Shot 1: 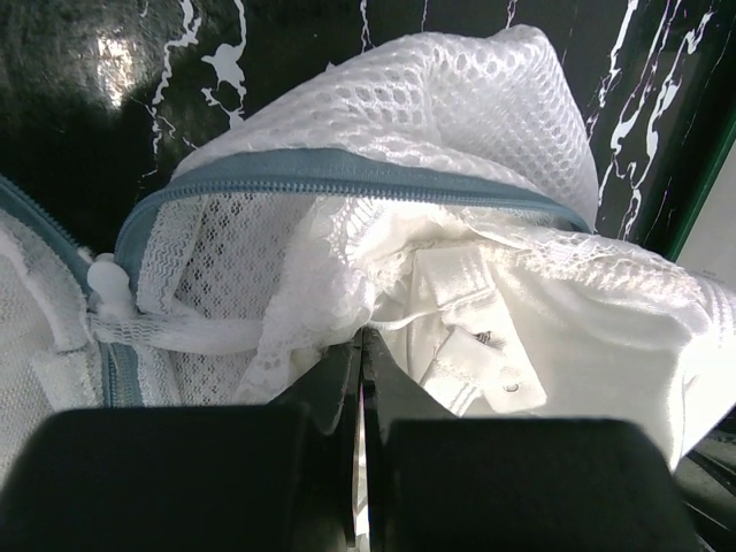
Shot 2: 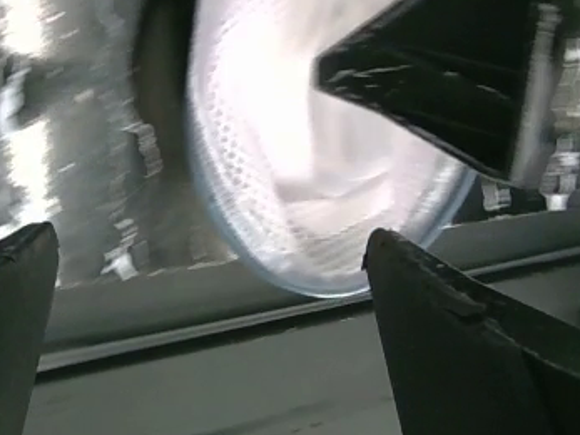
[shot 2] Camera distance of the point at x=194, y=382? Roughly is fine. 32 centimeters
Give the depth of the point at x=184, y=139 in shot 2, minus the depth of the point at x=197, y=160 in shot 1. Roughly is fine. 20 centimeters
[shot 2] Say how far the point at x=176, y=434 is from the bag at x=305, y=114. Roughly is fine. 17 centimeters
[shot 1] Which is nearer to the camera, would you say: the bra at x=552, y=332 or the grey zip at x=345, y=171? the grey zip
